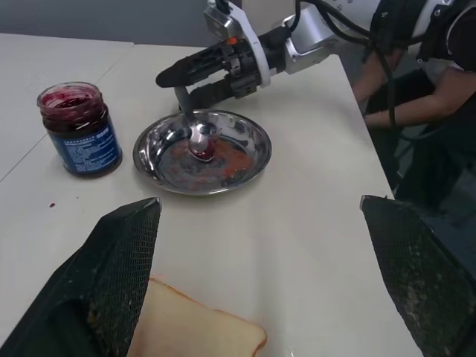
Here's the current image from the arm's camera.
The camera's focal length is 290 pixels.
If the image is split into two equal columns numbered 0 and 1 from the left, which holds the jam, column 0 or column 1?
column 0
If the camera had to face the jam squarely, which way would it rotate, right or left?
left
